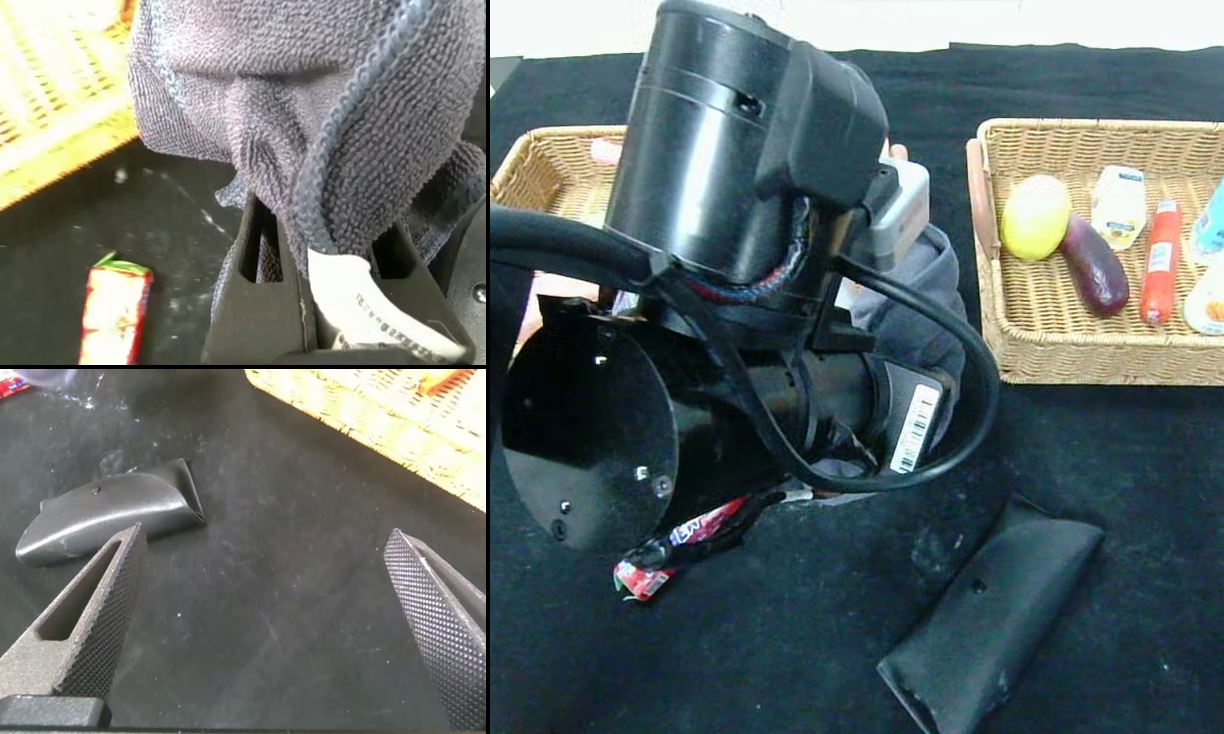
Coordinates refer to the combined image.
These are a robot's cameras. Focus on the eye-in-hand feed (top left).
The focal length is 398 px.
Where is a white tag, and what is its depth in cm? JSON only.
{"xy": [374, 309], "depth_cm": 6.8}
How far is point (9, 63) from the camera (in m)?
0.222
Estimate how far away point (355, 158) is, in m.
0.067
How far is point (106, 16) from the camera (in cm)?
21.0
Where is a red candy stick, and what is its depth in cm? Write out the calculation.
Location: (114, 328)
Endpoints: (82, 320), (143, 329)
Apparent size = sqrt((143 - 82)^2 + (329 - 320)^2) = 62 px
Physical size: about 3.3 cm
Depth = focal length * physical size / apparent size = 398 * 3.3 / 62 = 21.2 cm
